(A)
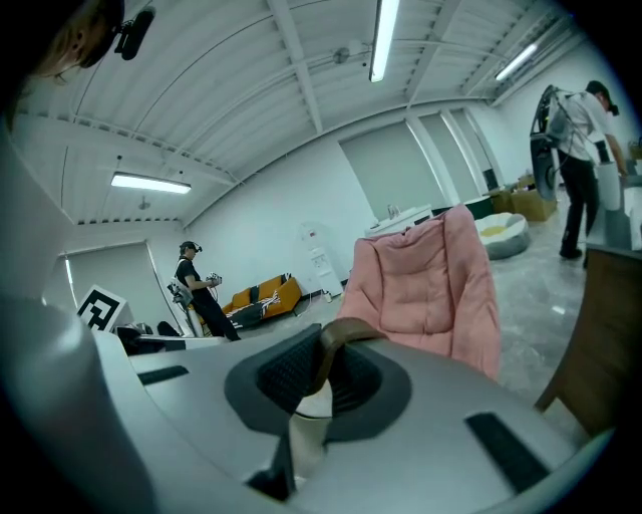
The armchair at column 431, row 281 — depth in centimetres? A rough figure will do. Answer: 58 centimeters
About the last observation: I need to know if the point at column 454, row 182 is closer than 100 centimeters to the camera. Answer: no
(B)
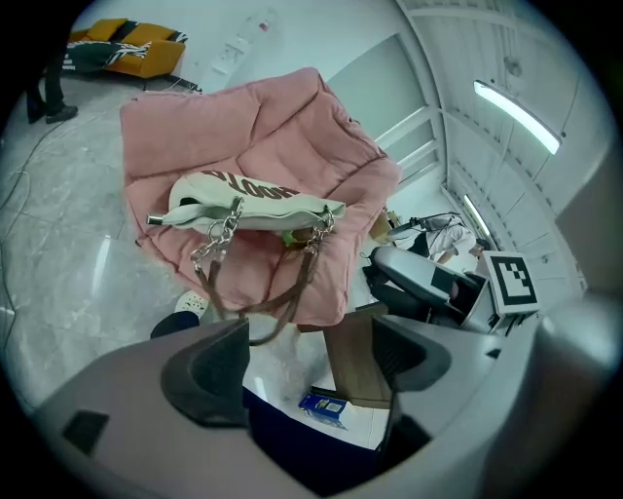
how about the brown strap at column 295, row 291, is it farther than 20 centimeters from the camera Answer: yes
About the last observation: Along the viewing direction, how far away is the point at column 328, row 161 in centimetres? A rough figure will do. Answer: 55 centimeters
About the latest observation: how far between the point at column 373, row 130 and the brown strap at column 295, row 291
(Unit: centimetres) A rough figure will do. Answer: 324 centimeters
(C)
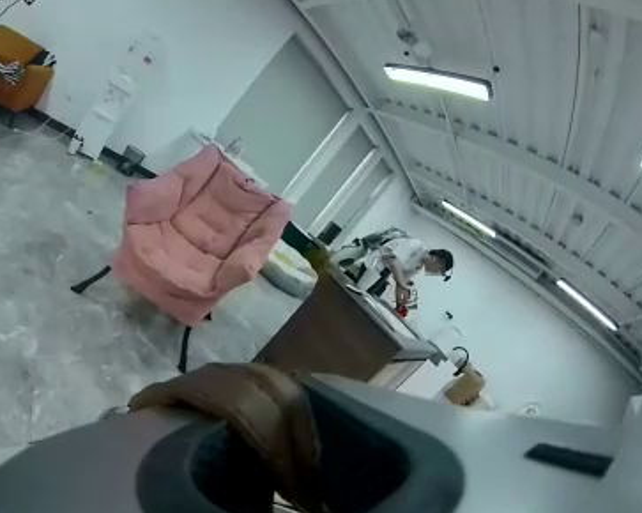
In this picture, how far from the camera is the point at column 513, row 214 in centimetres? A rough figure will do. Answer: 381 centimeters
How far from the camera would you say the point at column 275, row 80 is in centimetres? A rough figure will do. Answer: 295 centimeters
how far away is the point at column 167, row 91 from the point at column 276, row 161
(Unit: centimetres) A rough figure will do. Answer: 178 centimeters
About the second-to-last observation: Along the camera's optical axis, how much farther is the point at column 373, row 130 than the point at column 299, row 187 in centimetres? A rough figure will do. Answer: 167 centimeters
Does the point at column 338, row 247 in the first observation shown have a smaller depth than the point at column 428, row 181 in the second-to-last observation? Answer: yes
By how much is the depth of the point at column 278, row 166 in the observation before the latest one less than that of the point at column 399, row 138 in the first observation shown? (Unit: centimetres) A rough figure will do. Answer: 182 centimeters
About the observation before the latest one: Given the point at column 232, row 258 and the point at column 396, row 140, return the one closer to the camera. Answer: the point at column 232, row 258
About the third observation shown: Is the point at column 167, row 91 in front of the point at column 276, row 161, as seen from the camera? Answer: yes
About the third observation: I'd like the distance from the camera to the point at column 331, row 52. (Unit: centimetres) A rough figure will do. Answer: 308 centimeters
